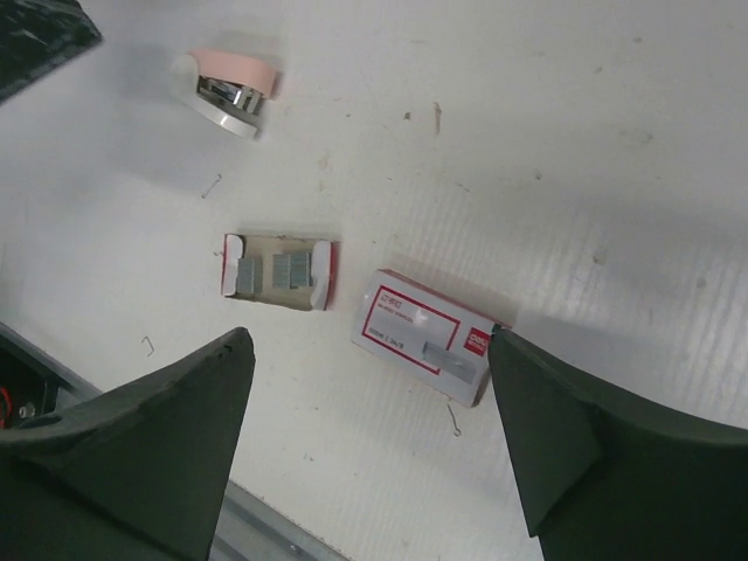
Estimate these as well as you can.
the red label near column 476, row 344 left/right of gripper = right
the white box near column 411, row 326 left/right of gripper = right
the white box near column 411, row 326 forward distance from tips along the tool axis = 3.6 cm
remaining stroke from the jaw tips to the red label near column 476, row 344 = 2.3 cm
